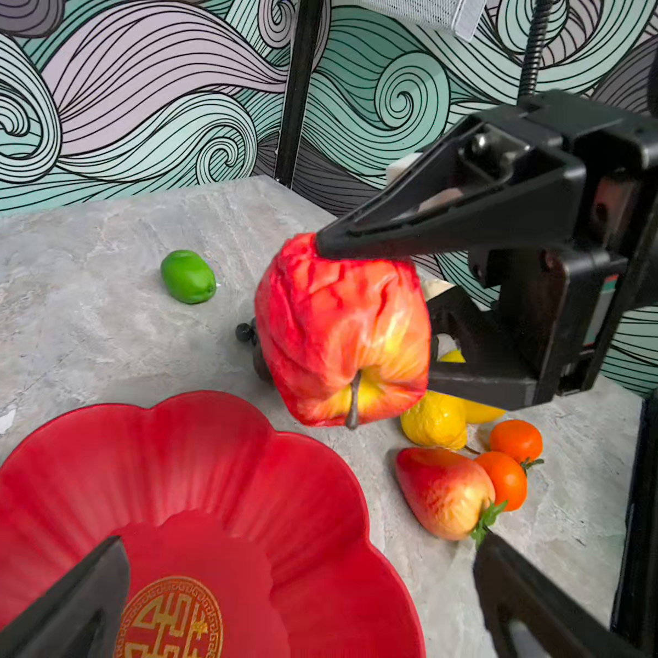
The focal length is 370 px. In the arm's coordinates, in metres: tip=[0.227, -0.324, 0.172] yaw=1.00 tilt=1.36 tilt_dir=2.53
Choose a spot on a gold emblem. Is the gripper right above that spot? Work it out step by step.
Gold emblem: at (171, 615)
Where the gripper would land: below the image
Offset right in the image ≈ -0.042 m
Offset up in the image ≈ 0.031 m
Image right, in the arm's axes = (cos(yaw), sin(yaw)) = (cos(1.00), sin(1.00)) = (0.540, 0.841)
Image up, in the arm's axes = (-sin(yaw), cos(yaw)) = (-0.841, 0.540)
Move = offset right × image right + offset up × image up = -0.042 × (0.540, 0.841) + 0.031 × (-0.841, 0.540) = (-0.049, -0.019) m
Goal = tip + move = (0.227, -0.324) + (-0.049, -0.019) = (0.178, -0.343) m
Distance to move = √((-0.049)² + (-0.019)²) = 0.053 m
Lined up (within 0.02 m)? 0.053 ≥ 0.02, so no
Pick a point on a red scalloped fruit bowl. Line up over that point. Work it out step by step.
Red scalloped fruit bowl: at (233, 505)
Where the gripper would land: below the image
Offset right in the image ≈ -0.016 m
Offset up in the image ≈ 0.091 m
Image right, in the arm's axes = (cos(yaw), sin(yaw)) = (cos(1.00), sin(1.00)) = (0.540, 0.841)
Image up, in the arm's axes = (-sin(yaw), cos(yaw)) = (-0.841, 0.540)
Move = offset right × image right + offset up × image up = -0.016 × (0.540, 0.841) + 0.091 × (-0.841, 0.540) = (-0.085, 0.036) m
Goal = tip + move = (0.227, -0.324) + (-0.085, 0.036) = (0.142, -0.288) m
Distance to move = √((-0.085)² + 0.036²) = 0.092 m
Already lined up (within 0.02 m)? 0.092 ≥ 0.02, so no
